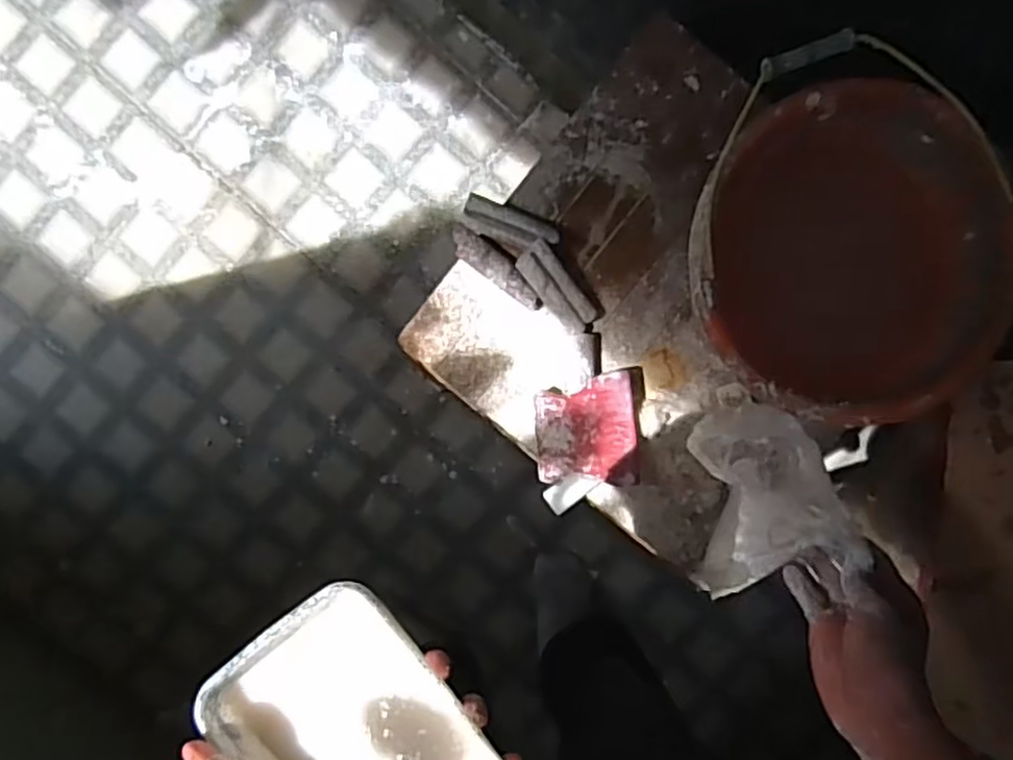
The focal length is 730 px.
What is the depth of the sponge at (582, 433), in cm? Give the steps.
Endpoints: (613, 370), (613, 485)
Real size: about 12.5 cm
Size in the image = 485 - 370 = 115 px
Distance from the camera = focal length * real size / size in the image = 730 * 12.5 / 115 = 79.3 cm
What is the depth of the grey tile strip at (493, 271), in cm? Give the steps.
Endpoints: (452, 234), (541, 300)
Real size: about 11.8 cm
Size in the image = sqrt((541 - 452)^2 + (300 - 234)^2) = 111 px
Distance from the camera = focal length * real size / size in the image = 730 * 11.8 / 111 = 77.6 cm
